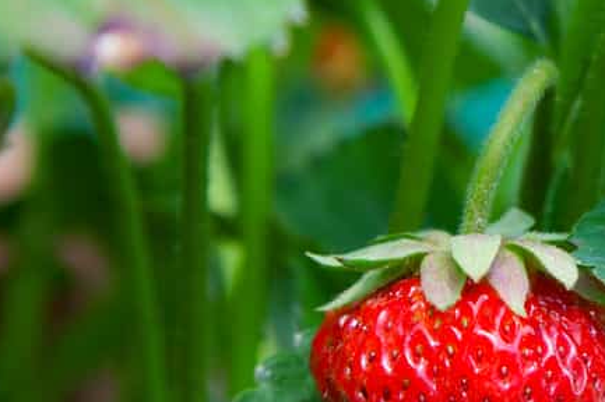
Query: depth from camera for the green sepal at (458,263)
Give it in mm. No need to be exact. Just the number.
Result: 249
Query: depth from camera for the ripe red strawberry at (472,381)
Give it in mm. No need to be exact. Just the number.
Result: 250
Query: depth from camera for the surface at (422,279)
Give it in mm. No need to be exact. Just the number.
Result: 251
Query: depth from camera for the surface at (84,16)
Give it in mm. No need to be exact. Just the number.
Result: 192
